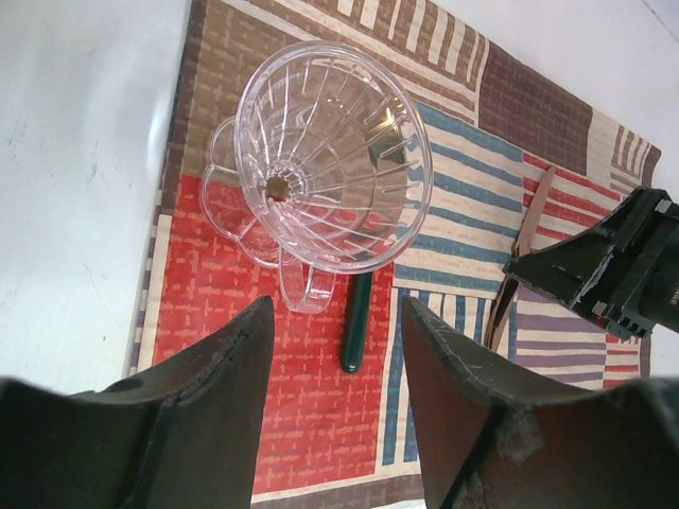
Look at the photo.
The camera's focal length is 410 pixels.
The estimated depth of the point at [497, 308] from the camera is 36 cm.
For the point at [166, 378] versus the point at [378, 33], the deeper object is the point at [378, 33].
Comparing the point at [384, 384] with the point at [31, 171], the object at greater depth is the point at [384, 384].
